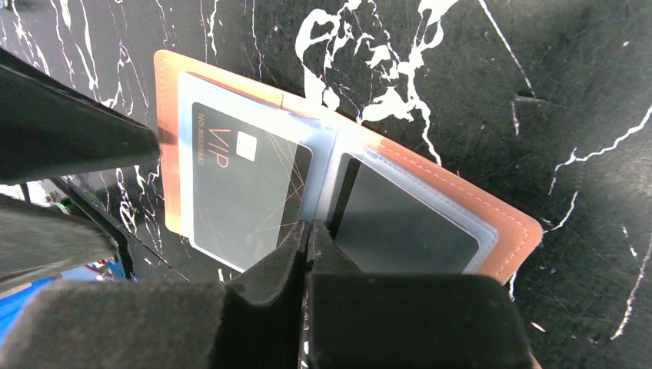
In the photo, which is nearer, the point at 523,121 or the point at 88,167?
the point at 523,121

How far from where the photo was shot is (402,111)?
11.2cm

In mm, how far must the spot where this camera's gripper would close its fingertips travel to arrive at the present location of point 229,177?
44

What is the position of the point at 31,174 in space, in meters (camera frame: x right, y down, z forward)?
(-0.129, -0.006, 0.144)

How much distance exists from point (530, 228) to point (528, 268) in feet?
0.051

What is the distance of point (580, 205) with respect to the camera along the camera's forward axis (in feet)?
0.300

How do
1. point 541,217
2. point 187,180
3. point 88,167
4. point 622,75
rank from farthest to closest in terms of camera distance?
1. point 187,180
2. point 88,167
3. point 541,217
4. point 622,75

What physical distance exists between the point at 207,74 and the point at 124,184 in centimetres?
18.6

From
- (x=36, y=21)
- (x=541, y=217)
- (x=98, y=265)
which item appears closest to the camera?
(x=541, y=217)

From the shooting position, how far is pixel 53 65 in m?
0.276

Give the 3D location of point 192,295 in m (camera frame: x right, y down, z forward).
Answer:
(-0.013, 0.011, 0.033)

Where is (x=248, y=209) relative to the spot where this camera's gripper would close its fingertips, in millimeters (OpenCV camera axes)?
(-29, -7, 10)

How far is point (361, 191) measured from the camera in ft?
0.413

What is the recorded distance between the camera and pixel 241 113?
0.136 m

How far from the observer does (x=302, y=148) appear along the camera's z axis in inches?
5.10

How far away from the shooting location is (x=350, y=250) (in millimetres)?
138

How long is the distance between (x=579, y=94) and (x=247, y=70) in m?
0.120

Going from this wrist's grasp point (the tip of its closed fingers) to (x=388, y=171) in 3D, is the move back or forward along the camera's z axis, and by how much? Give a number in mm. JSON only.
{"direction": "back", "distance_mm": 32}

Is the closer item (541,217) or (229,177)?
(541,217)

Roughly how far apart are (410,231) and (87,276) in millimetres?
483

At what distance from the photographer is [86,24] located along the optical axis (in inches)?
8.58

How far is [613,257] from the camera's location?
0.299 ft

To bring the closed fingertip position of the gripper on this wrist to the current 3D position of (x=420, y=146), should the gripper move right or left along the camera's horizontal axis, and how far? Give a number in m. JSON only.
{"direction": "right", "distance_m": 0.039}

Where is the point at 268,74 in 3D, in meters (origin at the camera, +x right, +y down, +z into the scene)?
(-0.024, -0.048, 0.141)

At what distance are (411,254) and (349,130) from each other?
1.99 inches

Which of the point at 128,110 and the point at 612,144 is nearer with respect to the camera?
the point at 612,144

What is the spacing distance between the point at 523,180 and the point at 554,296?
0.040 metres
